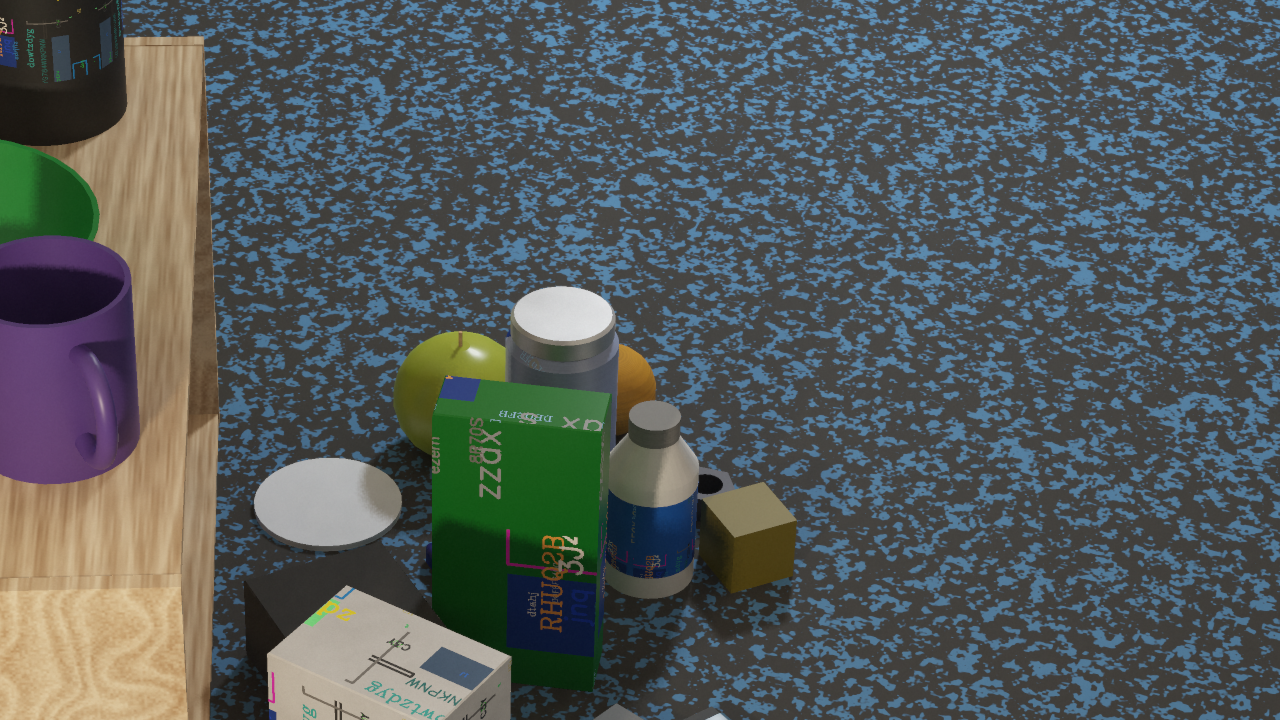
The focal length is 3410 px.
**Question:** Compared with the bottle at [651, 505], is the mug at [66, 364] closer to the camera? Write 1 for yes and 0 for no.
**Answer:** 1

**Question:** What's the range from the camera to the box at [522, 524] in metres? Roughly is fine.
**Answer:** 1.9 m

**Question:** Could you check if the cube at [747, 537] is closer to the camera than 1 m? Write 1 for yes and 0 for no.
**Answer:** 0

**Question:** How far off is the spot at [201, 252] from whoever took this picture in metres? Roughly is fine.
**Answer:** 2.1 m

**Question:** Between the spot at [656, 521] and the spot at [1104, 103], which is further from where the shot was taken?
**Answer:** the spot at [1104, 103]

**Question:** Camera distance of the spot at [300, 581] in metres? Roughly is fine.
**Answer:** 1.9 m

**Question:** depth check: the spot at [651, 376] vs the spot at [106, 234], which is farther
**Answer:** the spot at [651, 376]

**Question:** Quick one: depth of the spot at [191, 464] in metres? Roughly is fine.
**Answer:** 2.1 m

